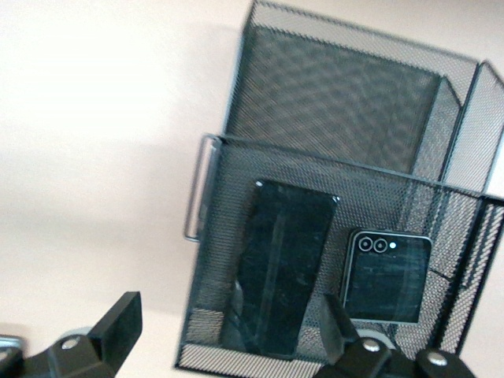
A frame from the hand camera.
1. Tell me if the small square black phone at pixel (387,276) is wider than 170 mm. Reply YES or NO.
NO
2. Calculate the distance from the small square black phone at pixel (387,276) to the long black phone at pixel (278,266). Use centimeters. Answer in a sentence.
In the real scene, the small square black phone at pixel (387,276) and the long black phone at pixel (278,266) are separated by 9.2 cm, point to point.
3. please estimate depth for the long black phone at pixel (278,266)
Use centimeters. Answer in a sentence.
From the viewpoint of this photo, the long black phone at pixel (278,266) is 25.9 cm away.
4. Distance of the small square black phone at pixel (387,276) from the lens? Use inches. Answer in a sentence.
The range from the camera to the small square black phone at pixel (387,276) is 10.1 in.
